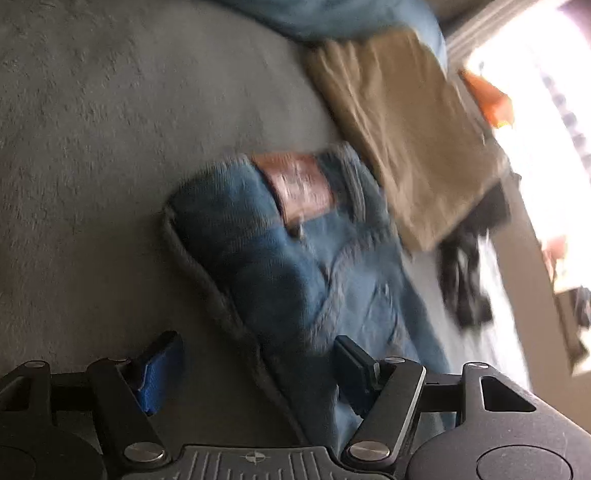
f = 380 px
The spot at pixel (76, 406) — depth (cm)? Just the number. 7.9
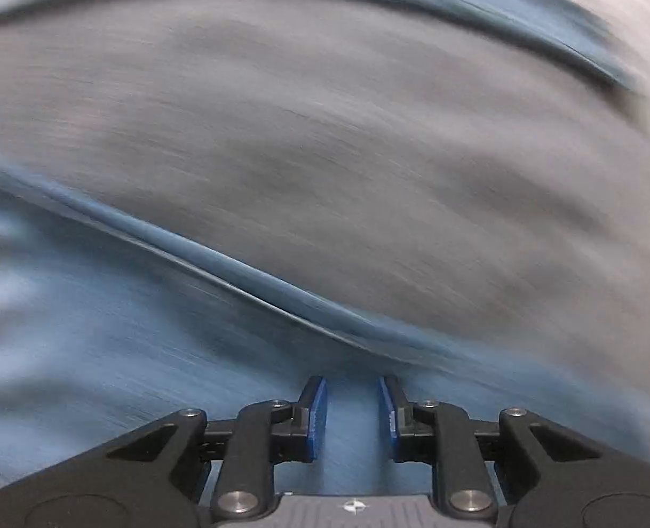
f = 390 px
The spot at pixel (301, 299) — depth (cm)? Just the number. 16.3
